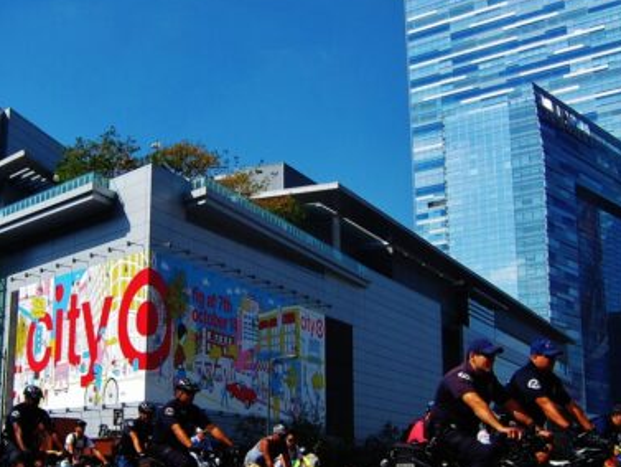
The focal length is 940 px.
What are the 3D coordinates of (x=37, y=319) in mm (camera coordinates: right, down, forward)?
(-17472, 5493, 59081)

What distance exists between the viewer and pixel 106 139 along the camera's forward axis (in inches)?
2585

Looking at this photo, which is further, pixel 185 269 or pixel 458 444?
pixel 185 269

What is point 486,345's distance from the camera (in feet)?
24.8

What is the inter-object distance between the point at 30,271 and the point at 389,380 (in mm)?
30498

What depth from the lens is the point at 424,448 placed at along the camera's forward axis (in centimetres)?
772

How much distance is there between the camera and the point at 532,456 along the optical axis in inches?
284

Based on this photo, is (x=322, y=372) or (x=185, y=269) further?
(x=322, y=372)

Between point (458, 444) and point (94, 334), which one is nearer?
point (458, 444)

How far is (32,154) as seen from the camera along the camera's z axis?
71.2 m

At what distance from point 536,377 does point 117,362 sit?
151ft

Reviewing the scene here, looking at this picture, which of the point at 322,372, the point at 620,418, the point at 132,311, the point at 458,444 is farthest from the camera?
the point at 322,372

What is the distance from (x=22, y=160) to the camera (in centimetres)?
6399

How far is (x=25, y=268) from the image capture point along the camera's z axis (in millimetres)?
63291

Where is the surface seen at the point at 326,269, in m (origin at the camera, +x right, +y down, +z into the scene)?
(1.15, 2.66, 69.06)

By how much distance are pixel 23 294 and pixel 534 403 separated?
5650cm

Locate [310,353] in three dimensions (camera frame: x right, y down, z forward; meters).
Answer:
(-0.04, 8.17, 64.10)

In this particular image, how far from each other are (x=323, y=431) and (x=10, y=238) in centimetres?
2494

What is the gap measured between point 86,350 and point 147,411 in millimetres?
44614

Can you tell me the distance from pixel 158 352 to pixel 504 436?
150ft

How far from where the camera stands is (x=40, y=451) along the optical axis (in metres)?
12.3

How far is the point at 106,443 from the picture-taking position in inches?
1261

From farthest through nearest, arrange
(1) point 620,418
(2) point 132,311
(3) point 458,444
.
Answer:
(2) point 132,311
(1) point 620,418
(3) point 458,444
